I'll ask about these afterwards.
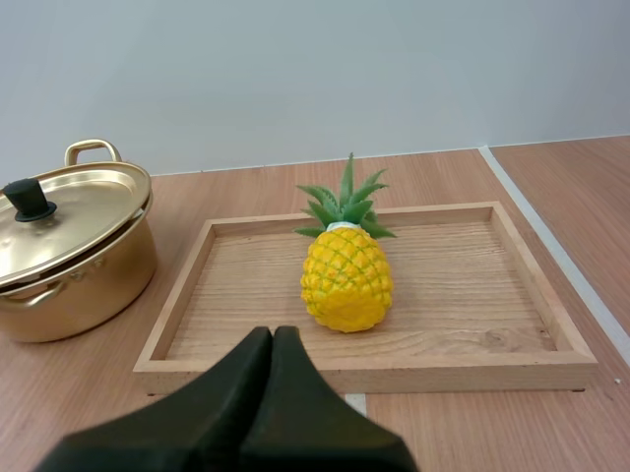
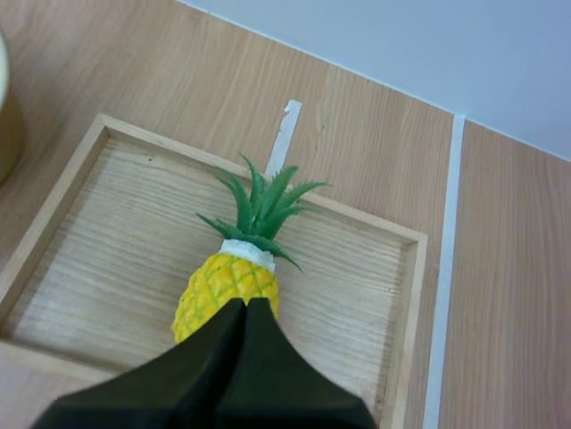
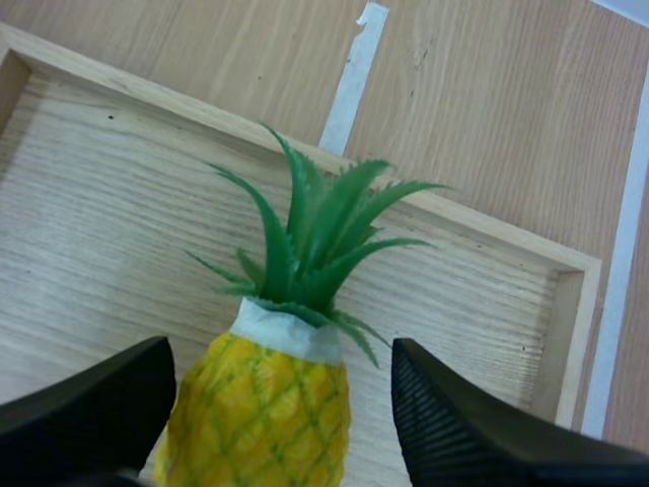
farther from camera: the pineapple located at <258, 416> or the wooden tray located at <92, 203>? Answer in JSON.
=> {"answer": "wooden tray"}
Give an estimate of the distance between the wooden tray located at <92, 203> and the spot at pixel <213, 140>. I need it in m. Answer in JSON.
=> {"answer_m": 0.053}
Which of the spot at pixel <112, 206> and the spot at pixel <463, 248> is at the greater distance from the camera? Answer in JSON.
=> {"answer": "spot at pixel <463, 248>"}
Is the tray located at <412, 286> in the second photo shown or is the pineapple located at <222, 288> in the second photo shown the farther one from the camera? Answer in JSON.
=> {"answer": "tray"}
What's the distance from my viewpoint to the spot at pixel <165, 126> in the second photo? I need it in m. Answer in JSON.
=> {"answer_m": 0.276}
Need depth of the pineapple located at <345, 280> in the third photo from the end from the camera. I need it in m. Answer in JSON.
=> {"answer_m": 0.224}
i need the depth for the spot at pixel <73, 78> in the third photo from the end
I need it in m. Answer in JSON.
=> {"answer_m": 0.420}
